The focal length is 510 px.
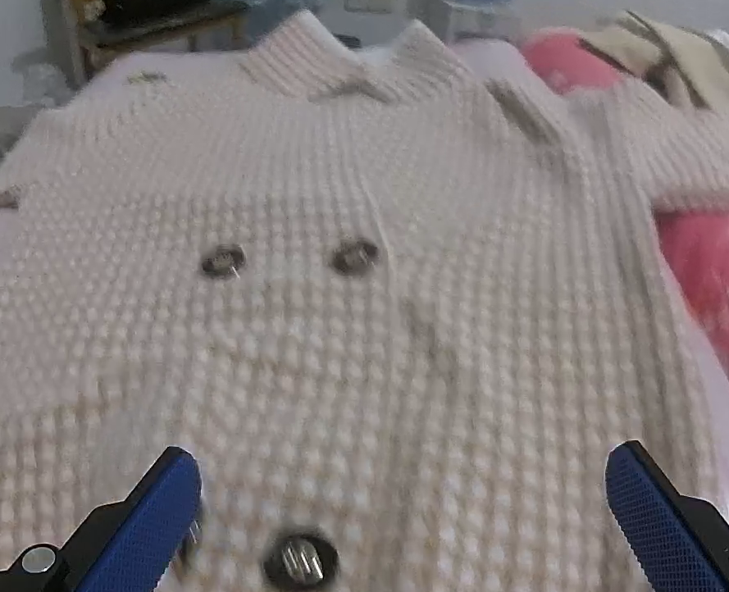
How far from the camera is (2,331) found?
239 millimetres

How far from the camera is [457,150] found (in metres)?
0.40

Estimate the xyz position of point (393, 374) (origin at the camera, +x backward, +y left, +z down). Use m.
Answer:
(-0.237, -0.013, 0.037)

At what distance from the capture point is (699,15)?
1.68m

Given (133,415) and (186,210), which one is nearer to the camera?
(133,415)

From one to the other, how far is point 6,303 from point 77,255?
0.06 m

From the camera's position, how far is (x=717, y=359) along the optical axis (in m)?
0.27

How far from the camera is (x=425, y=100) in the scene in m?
0.46

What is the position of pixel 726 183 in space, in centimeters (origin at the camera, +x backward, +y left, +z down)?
(-33.2, -29.6, -9.7)

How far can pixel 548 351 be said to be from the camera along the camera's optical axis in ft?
0.82

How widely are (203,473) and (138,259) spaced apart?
15.8cm

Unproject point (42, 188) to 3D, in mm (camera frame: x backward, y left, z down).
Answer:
(-337, 257, -86)

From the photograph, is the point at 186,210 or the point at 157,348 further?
the point at 186,210

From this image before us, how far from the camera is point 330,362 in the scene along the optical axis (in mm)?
242

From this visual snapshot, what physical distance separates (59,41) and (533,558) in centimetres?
183.2

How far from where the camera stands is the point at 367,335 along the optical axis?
25.3cm

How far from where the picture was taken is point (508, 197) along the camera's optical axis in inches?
13.71

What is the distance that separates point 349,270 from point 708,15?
2479 millimetres

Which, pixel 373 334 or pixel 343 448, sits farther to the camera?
pixel 373 334

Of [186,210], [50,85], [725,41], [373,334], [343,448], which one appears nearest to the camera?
[343,448]

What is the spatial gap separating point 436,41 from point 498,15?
1405 millimetres

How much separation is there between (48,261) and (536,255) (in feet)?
1.03

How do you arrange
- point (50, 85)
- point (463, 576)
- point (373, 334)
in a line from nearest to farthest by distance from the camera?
point (463, 576) < point (373, 334) < point (50, 85)
